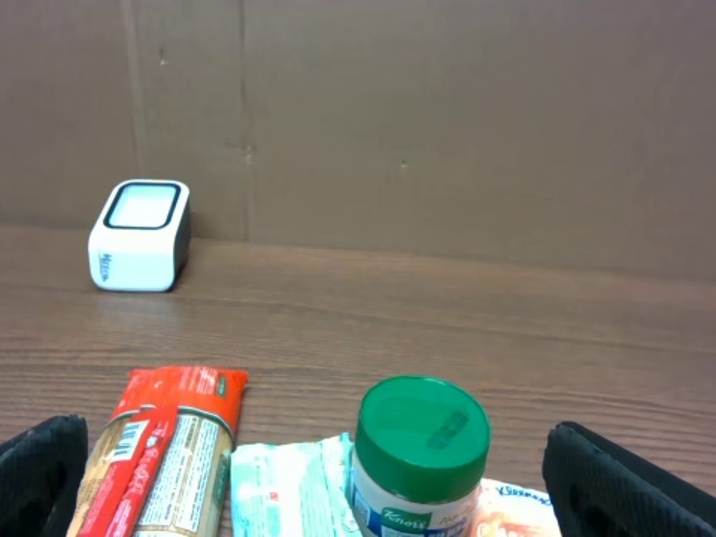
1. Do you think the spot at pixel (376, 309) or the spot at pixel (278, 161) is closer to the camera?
The spot at pixel (376, 309).
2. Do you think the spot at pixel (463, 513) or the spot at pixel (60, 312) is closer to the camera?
The spot at pixel (463, 513).
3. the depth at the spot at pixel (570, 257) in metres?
0.616 m.
